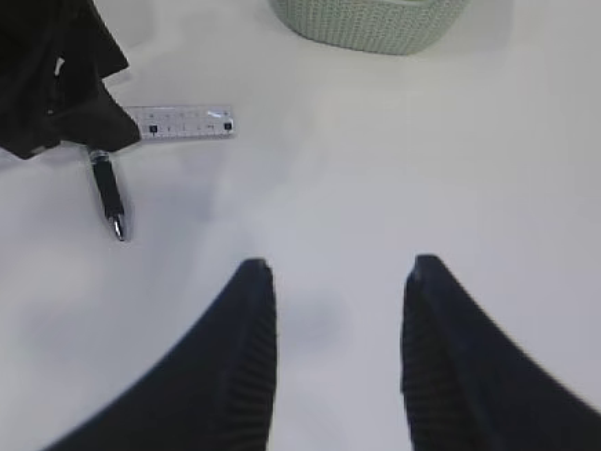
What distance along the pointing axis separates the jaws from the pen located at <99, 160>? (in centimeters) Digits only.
29.1
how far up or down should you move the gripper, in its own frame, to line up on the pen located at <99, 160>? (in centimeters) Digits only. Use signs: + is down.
12.0
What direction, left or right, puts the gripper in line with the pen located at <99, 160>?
left
